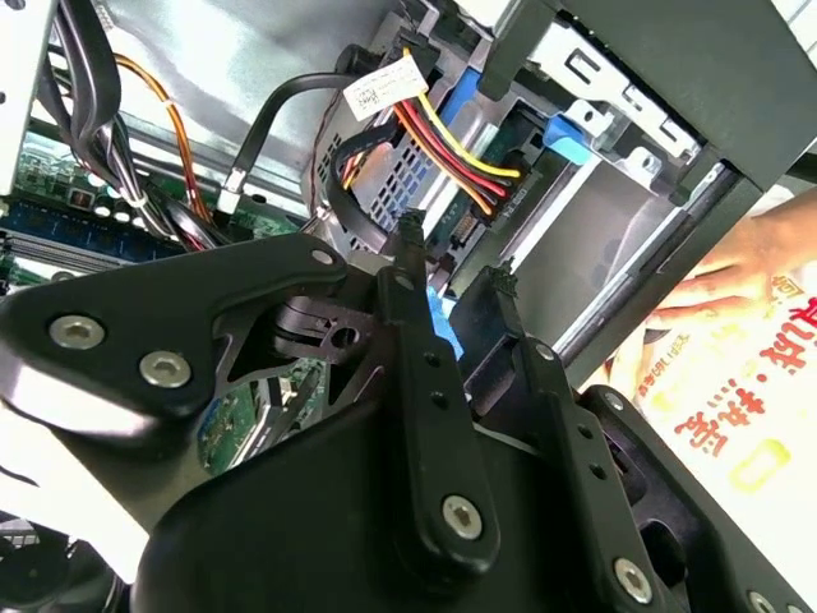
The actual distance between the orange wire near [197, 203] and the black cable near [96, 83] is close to 104 mm.
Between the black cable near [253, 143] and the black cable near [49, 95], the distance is 84 mm.
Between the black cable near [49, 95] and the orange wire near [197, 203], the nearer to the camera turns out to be the black cable.
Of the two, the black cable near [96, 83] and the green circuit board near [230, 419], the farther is the green circuit board.
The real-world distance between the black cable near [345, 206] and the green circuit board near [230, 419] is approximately 223 mm.
